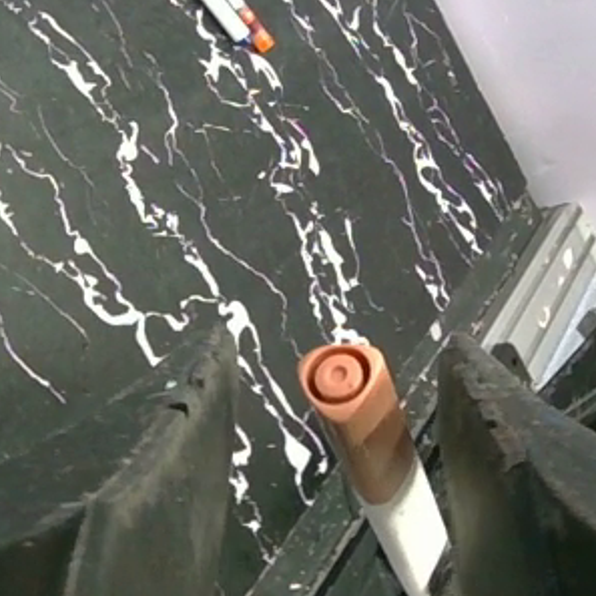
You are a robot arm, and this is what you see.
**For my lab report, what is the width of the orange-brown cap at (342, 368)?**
1.1 centimeters

